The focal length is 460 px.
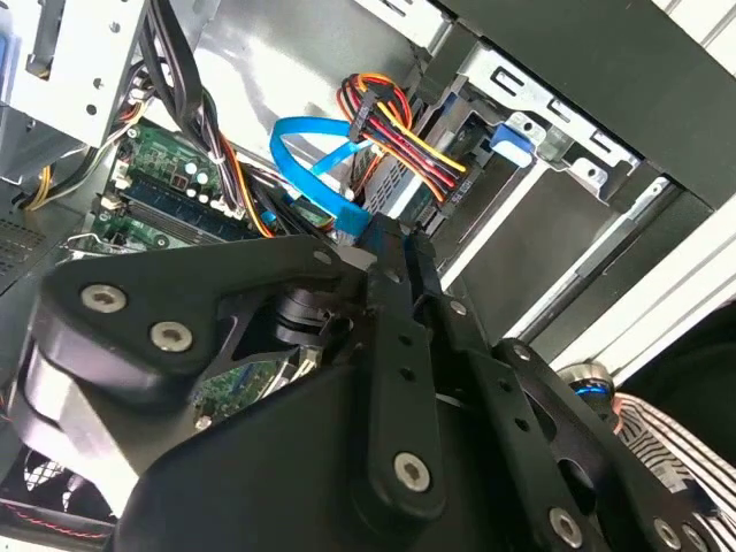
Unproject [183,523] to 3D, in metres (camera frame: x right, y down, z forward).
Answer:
(-0.021, 0.029, 0.052)

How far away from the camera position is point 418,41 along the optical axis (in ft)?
0.487

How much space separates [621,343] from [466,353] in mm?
437

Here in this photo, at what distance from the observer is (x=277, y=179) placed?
11.25 inches

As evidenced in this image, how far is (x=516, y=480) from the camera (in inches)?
2.77

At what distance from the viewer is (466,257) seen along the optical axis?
0.210 metres

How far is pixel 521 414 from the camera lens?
0.086 meters

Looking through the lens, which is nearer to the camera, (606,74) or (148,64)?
(606,74)

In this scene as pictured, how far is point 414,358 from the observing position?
0.284 ft

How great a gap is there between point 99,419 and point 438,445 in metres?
0.049

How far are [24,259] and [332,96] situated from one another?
0.748ft

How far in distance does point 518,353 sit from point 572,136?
0.315 feet

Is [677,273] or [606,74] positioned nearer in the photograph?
[606,74]

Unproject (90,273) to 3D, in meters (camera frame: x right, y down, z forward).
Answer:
(-0.045, 0.000, 0.073)

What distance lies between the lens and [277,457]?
6.4 cm

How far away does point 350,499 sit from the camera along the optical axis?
0.207ft

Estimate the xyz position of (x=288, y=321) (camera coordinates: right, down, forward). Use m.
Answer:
(-0.018, 0.011, 0.107)

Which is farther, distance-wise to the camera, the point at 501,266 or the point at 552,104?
the point at 501,266

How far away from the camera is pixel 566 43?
0.146 meters

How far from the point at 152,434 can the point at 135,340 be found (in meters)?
0.014

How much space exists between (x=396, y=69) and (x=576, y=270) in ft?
0.619

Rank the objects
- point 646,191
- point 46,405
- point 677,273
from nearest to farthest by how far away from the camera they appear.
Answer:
point 46,405 → point 646,191 → point 677,273

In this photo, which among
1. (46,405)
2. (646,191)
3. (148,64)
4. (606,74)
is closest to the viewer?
(46,405)
